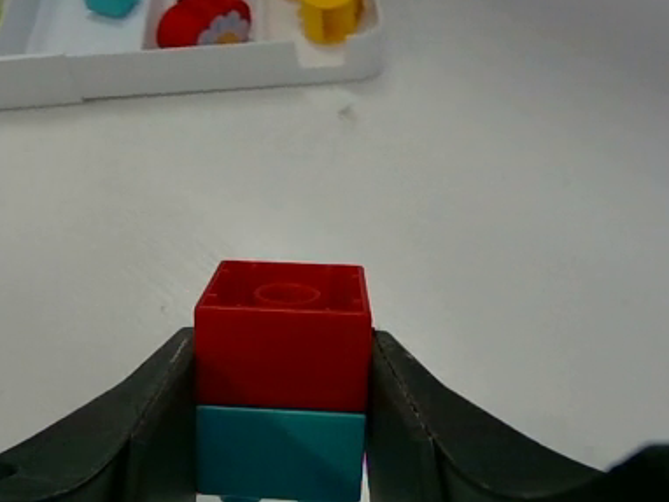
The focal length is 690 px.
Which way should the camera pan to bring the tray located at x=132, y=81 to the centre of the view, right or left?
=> Left
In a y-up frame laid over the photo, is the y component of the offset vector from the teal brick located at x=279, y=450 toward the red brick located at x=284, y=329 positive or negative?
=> Positive
